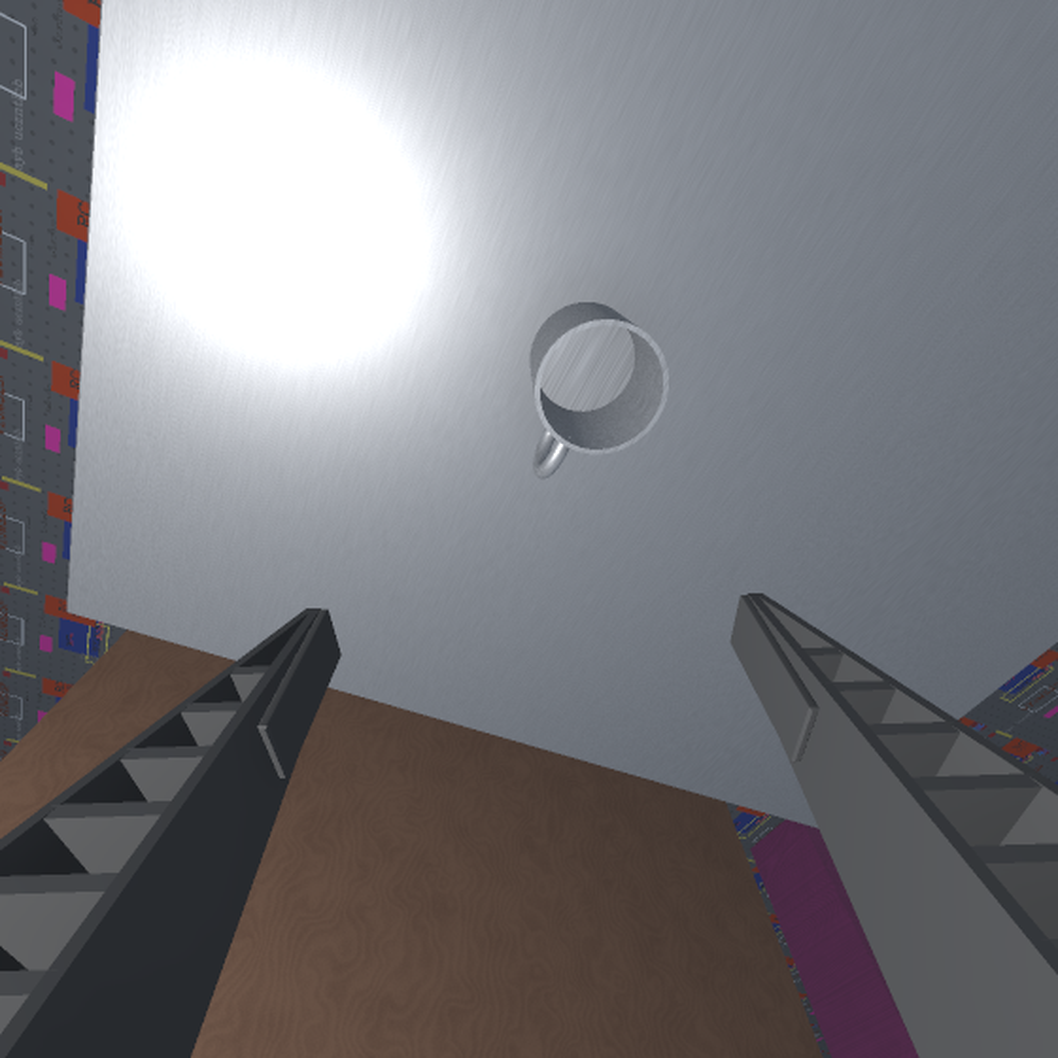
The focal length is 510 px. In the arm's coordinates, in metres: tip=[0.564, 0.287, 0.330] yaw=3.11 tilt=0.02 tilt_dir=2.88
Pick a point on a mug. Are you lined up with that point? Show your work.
Mug: pixel (594, 384)
Going straight down, the gripper lands at: (517, 364)
Error right in the picture ≈ 0.053 m
Error up in the picture ≈ -0.014 m
Picture right, in the arm's axes = (cos(yaw), sin(yaw)) = (cos(3.11), sin(3.11)) = (-1.000, 0.032)
Picture up, in the arm's axes = (-sin(yaw), cos(yaw)) = (-0.032, -1.000)
Move = error right × picture right + error up × picture up = 0.053 × (-1.000, 0.032) + (-0.014) × (-0.032, -1.000) = (-0.053, 0.016) m
Goal = tip + move = (0.564, 0.287) + (-0.053, 0.016) = (0.511, 0.303) m
Length of the move = √((-0.053)² + 0.016²) = 0.055 m
Lined up (within 0.02 m)? 0.055 ≥ 0.02, so no
